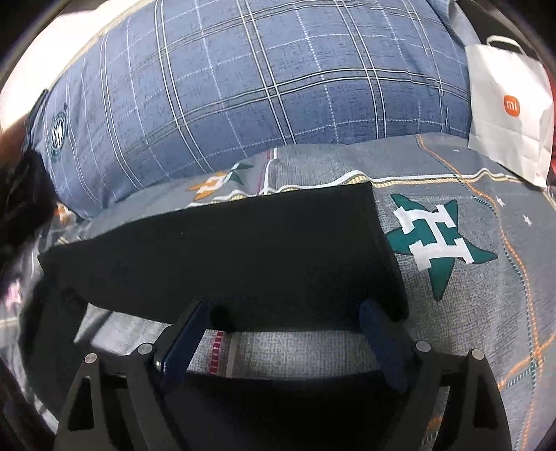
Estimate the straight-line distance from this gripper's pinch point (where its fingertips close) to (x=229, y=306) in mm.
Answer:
34

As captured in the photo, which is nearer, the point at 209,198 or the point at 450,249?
the point at 450,249

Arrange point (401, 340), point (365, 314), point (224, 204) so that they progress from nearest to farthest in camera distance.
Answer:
point (401, 340) → point (365, 314) → point (224, 204)

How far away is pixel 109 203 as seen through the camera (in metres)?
0.382

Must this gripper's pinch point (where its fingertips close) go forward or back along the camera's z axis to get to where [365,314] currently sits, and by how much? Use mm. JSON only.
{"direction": "back", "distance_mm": 28}

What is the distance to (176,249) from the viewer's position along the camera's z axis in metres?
0.175

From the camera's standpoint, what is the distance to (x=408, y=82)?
22.5cm

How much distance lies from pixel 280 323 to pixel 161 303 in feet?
0.307

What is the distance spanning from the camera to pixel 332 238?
150 mm

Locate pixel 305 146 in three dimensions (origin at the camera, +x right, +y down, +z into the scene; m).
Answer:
(0.038, -0.134, 0.276)

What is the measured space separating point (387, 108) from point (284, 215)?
0.886 ft

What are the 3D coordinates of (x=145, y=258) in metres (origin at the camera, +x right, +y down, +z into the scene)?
(-0.126, 0.015, 0.176)

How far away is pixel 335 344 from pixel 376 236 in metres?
0.080

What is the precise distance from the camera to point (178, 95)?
26.5 cm

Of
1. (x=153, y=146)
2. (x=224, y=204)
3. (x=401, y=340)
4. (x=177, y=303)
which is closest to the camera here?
(x=401, y=340)

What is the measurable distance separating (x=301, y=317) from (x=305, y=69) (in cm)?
32.6

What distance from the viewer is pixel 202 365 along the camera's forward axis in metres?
0.110

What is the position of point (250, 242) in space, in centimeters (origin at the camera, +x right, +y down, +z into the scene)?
(-2.2, 0.0, 16.7)

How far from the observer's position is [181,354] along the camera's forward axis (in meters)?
0.076

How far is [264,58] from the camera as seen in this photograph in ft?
0.763

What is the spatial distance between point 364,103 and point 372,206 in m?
0.219

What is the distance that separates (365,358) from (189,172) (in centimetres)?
37.4

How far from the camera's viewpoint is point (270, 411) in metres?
0.086

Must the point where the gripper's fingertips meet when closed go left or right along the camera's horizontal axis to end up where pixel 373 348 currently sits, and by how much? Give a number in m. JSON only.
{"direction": "right", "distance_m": 0.045}

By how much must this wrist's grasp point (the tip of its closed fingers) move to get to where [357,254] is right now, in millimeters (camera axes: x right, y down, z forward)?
(52, -28, 8)

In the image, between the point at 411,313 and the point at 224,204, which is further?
the point at 224,204
